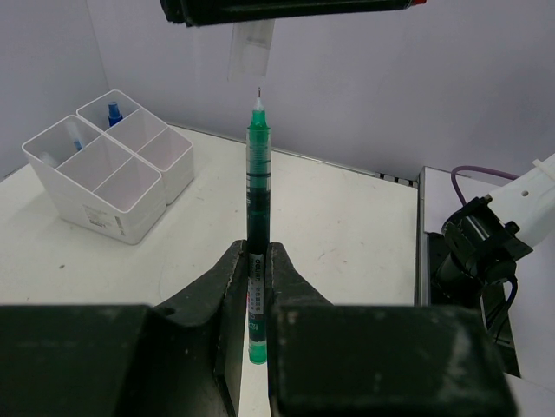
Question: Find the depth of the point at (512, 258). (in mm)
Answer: about 390 mm

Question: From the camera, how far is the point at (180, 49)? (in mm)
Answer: about 690 mm

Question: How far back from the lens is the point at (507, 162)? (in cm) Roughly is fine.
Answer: about 64 cm

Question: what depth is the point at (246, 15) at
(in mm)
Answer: about 106 mm

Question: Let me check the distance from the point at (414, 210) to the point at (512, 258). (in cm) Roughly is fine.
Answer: about 23 cm

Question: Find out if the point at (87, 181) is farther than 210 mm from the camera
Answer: yes

